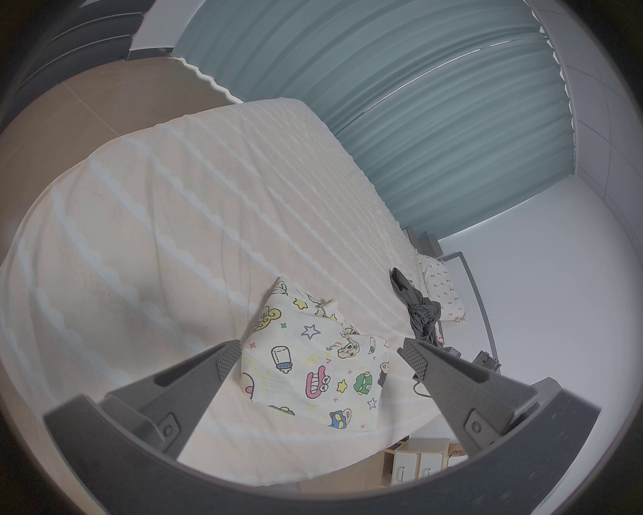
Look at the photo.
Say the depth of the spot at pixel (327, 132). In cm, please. approximately 92.4 cm
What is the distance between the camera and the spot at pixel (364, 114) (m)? approximately 1.063 m
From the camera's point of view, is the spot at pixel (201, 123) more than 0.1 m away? yes
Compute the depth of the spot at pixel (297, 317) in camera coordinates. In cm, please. approximately 22.3 cm
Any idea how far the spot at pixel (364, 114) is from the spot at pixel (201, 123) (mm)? approximately 1269 mm
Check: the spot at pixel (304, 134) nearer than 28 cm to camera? no
